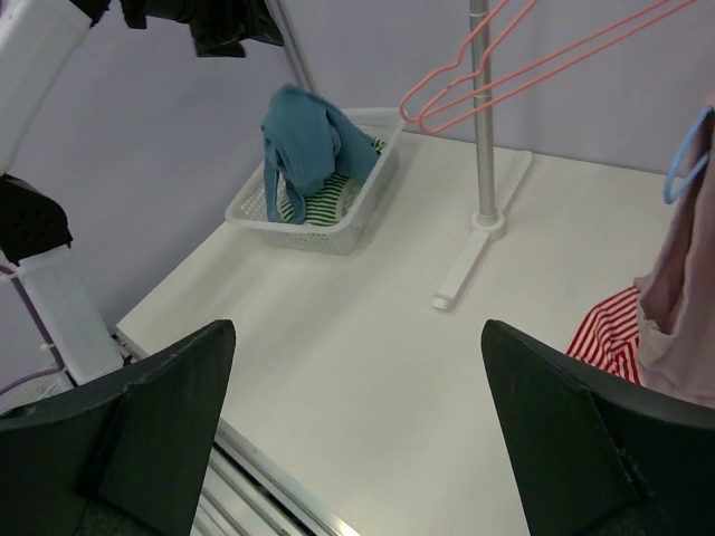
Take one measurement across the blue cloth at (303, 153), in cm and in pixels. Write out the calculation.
Real size ≈ 20.4 cm
Opposite edges: (265, 155), (374, 150)
Size in the image = sqrt((374 - 265)^2 + (155 - 150)^2) = 109 px
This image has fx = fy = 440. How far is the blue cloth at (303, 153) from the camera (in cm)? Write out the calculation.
Depth = focal length * real size / size in the image = 440 * 20.4 / 109 = 82.3 cm
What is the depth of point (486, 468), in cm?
50.4
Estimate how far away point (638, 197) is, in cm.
69.0
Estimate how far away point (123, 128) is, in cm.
78.4
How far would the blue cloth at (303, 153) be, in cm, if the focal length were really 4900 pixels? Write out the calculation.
Depth = focal length * real size / size in the image = 4900 * 20.4 / 109 = 917.1 cm
